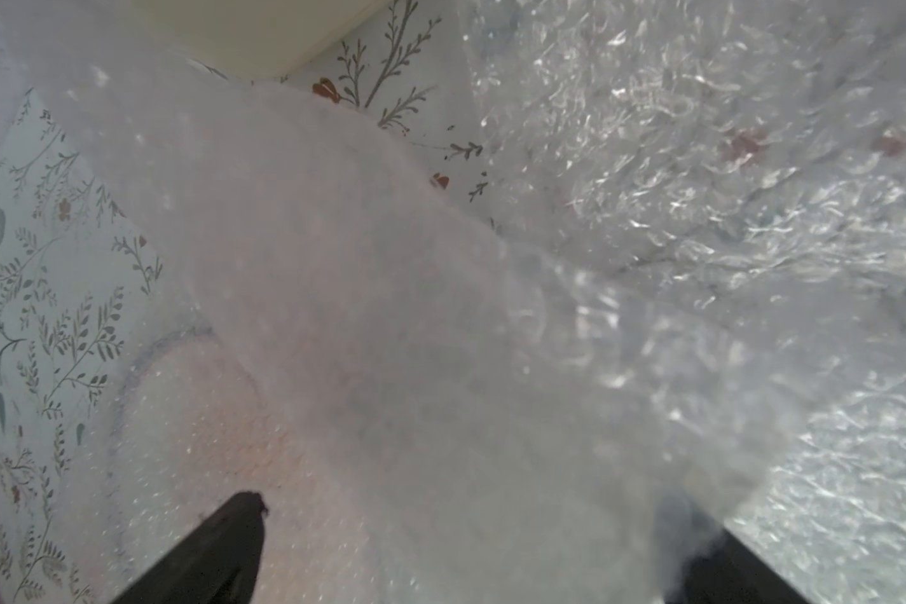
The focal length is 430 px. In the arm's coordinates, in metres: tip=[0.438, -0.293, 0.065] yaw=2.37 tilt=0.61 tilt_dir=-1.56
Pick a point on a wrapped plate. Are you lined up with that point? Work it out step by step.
Wrapped plate: pixel (180, 418)
Spot straight below the gripper: (541, 426)
Offset right in the picture: about -0.204 m
Offset up in the picture: about -0.030 m
Picture right, in the arm's axes = (cos(yaw), sin(yaw)) = (cos(2.37), sin(2.37)) = (-0.717, 0.697)
Picture up, in the arm's axes = (-sin(yaw), cos(yaw)) = (-0.697, -0.717)
Move = offset right * picture right + offset up * picture up = -0.204 * (-0.717, 0.697) + (-0.030) * (-0.697, -0.717) = (0.167, -0.121) m
Target = tip + move = (0.438, -0.293) + (0.167, -0.121) = (0.605, -0.414) m
Length of the move = sqrt(0.167^2 + (-0.121)^2) = 0.206 m
Lined up (within 0.02 m)? 0.206 >= 0.02, so no
